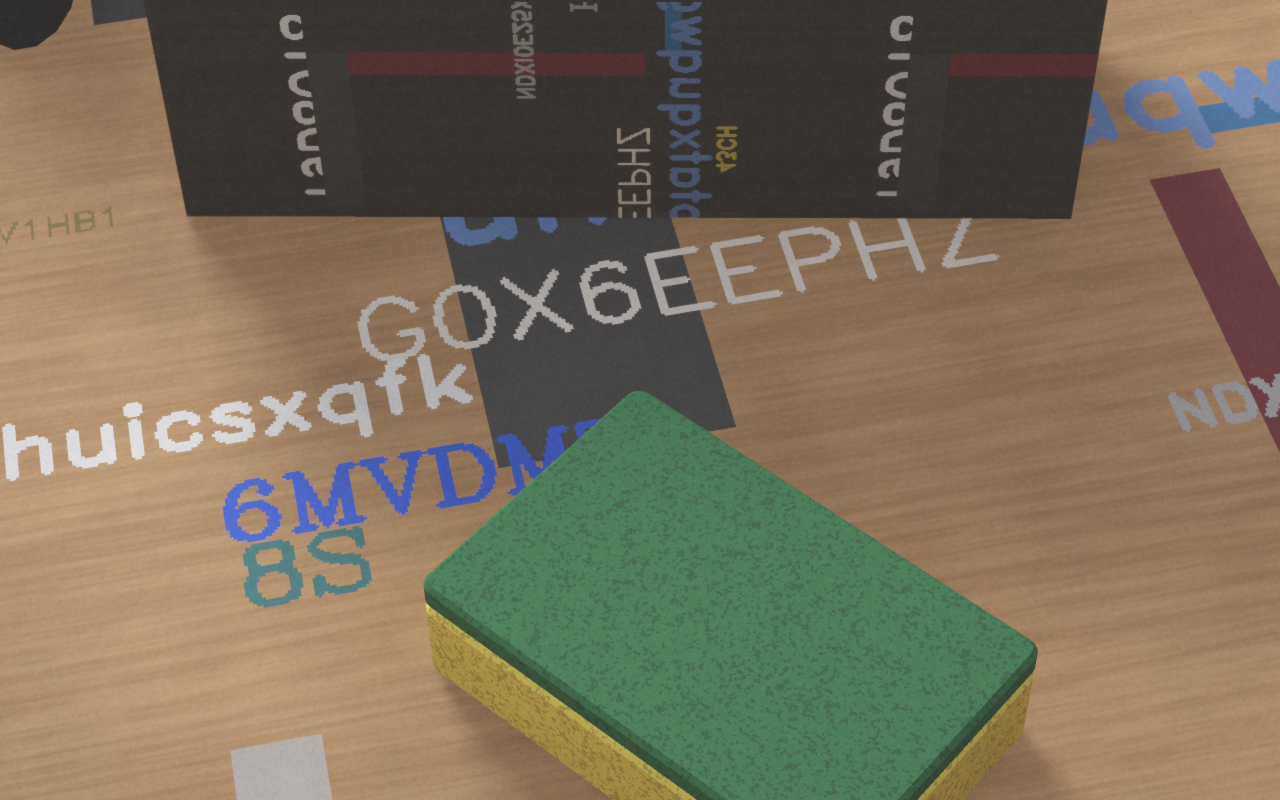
What is the distance between the camera and the sponge at 719,632? In cm, please.
47.2 cm

Compute the depth of pixel 1137,345 in camera coordinates. In cm, please.
55.1 cm

what depth is pixel 986,704 at
In cm, please.
46.2 cm

From the camera, how far is pixel 918,294? In cm, please.
56.1 cm

Next, the distance between the sponge at 719,632 and pixel 1259,506. In cm, please.
12.2 cm

Can you tell how far pixel 1019,10 is from the camera? In cm, please.
52.8 cm

What is the depth value of pixel 519,709? In cm, please.
48.3 cm

How far from the camera would you say pixel 342,498 is? In cm, please.
52.7 cm

